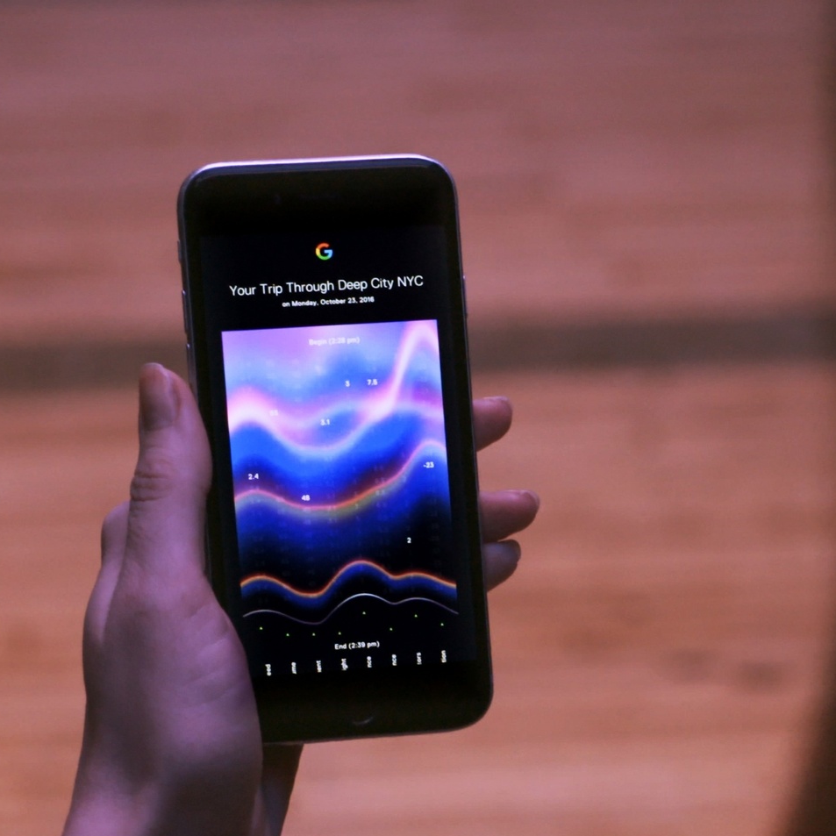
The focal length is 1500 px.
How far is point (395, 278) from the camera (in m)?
0.409
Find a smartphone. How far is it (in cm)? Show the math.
Pixel: (338, 441)
Edge pixels: (304, 163), (375, 732)
Size in the image = √((375 - 304)² + (732 - 163)²) = 573 px
True size ≈ 15.6 cm
Depth = focal length × true size / size in the image = 1500 × 15.6 / 573 = 40.8 cm
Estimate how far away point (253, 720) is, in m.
0.391
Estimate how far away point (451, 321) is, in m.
0.411
